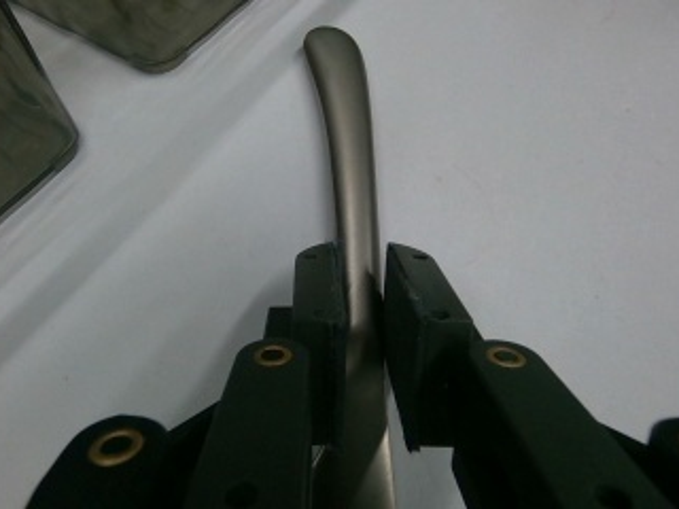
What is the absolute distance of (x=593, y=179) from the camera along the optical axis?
13.7 cm

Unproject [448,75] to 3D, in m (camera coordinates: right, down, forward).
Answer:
(0.036, -0.059, 0.153)

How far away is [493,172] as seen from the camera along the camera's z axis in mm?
136

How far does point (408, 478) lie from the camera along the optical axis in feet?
0.271

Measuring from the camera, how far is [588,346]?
113 millimetres

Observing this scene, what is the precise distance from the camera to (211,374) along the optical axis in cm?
10.3

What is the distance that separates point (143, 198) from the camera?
0.124 m

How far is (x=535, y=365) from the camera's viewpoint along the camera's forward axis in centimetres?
6.9

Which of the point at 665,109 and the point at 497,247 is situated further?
the point at 665,109

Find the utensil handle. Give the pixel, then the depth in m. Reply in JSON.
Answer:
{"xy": [351, 200], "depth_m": 0.116}

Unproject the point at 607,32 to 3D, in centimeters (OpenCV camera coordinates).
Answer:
(9.6, -8.0, 16.9)

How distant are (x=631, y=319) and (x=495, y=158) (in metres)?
0.056

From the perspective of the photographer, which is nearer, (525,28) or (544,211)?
(544,211)

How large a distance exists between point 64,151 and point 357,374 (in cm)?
10.2

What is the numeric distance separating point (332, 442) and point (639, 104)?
14.7 centimetres

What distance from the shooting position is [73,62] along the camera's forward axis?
0.479ft

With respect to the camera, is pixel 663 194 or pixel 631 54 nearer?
pixel 663 194

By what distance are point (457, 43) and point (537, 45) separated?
2.9cm
